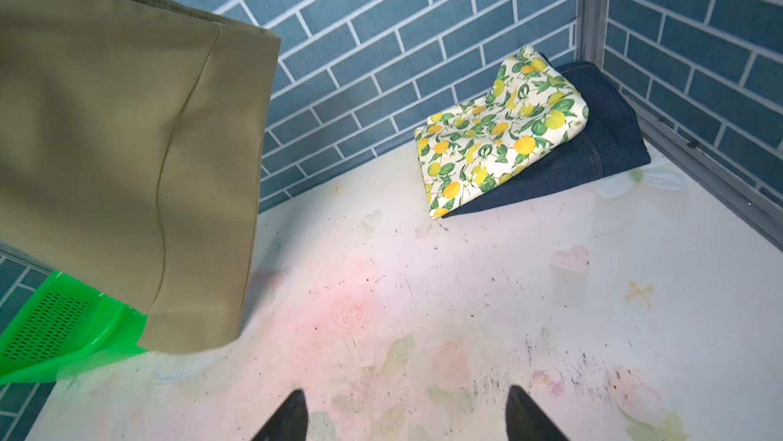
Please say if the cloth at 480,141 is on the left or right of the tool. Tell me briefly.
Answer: It's right for the cloth at 480,141.
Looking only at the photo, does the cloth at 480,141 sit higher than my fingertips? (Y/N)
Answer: Y.
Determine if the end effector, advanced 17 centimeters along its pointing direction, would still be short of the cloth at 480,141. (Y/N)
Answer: Y.
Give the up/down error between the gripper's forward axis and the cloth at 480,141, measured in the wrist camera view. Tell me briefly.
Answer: 0.7 centimeters up in the wrist view.
